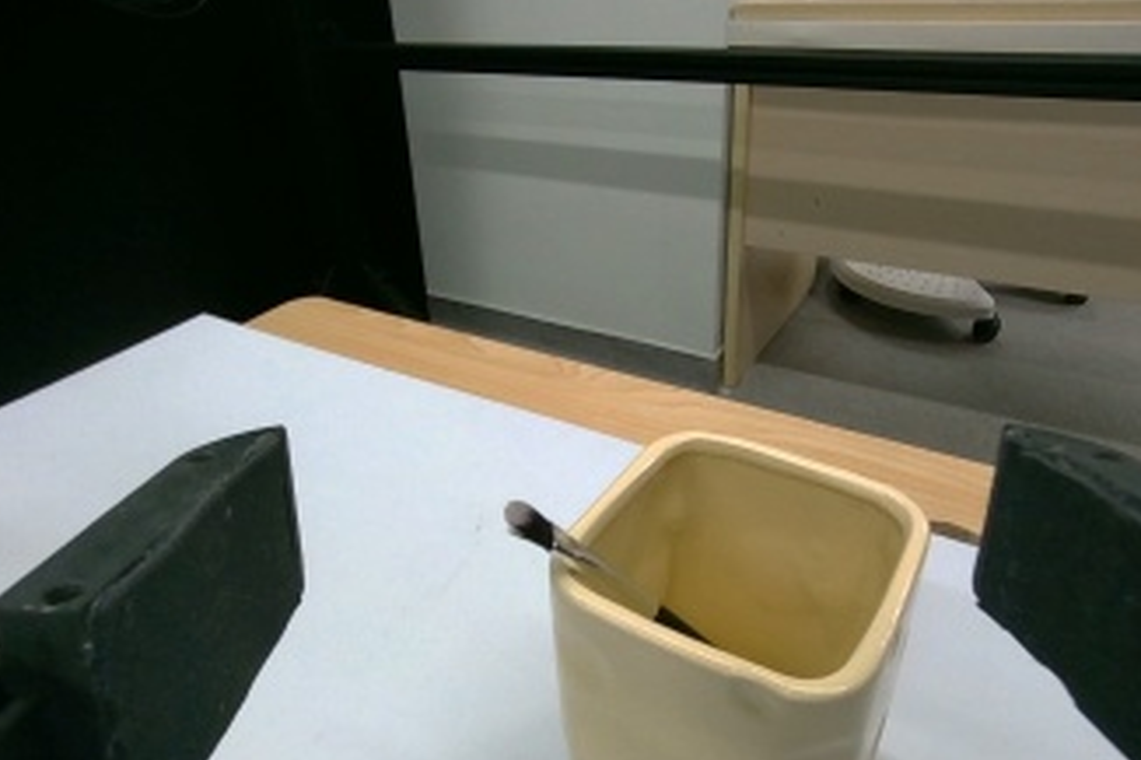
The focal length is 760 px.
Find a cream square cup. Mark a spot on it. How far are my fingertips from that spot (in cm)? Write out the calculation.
Where the fingertips would meet: pixel (632, 453), depth ~ 11.2 cm
Cream square cup: pixel (719, 733), depth ~ 16.9 cm
Ahead = object depth - fingertip depth = 16.9 - 11.2 = 5.7 cm
Right of the fingertips ~ 2.4 cm
Down from the fingertips ~ 6.6 cm
Total distance = sqrt(ahead**2 + right**2 + down**2) = sqrt(5.7**2 + 2.4**2 + 6.6**2) = 9.0 cm
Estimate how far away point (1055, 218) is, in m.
1.16
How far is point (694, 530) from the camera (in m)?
0.25
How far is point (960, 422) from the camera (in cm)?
145.6
